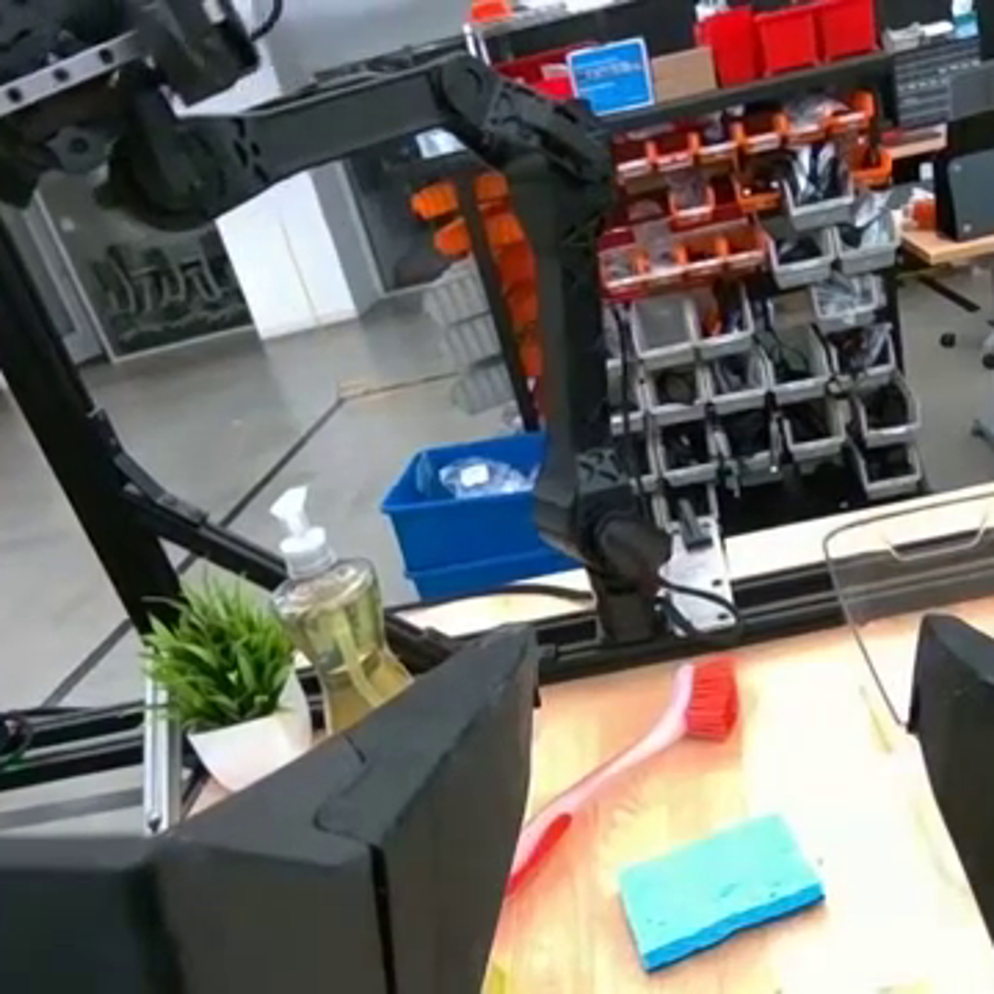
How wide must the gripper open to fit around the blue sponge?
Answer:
5.4cm.
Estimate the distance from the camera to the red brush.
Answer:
63.2cm.
